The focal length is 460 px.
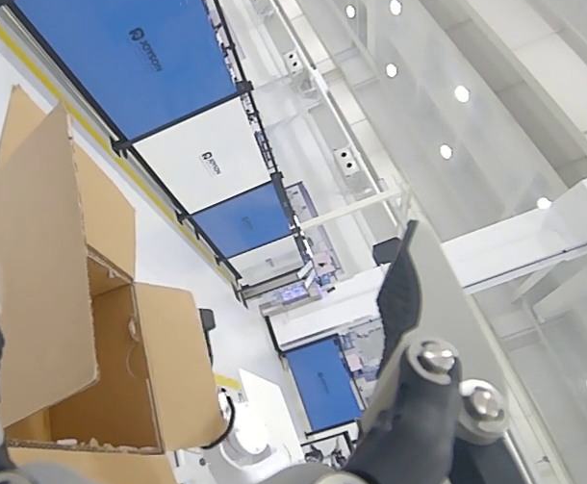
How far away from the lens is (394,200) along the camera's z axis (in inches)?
295.47

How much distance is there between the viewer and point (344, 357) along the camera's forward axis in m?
6.779

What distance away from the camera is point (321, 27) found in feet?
24.870

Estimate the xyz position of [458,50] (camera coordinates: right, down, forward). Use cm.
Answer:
(207.1, -244.0, 626.7)

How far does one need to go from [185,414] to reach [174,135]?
10.528 ft

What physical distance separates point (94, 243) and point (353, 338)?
6.543m

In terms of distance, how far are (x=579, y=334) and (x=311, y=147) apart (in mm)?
4252

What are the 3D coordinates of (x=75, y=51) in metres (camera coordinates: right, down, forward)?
(-1.285, -1.156, 2.491)

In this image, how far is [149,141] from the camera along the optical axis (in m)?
3.484

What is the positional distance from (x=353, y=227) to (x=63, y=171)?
717.7 cm

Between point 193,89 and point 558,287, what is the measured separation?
18.604 ft

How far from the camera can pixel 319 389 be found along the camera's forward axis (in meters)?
6.668

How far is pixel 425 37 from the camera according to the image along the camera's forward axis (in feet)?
21.669

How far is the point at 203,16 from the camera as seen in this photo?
8.711ft

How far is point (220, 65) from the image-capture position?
305.3 cm

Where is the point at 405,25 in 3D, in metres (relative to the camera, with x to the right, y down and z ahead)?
(1.570, -3.050, 6.761)

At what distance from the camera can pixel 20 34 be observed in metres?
2.302

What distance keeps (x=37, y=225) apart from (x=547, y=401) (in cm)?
766.5
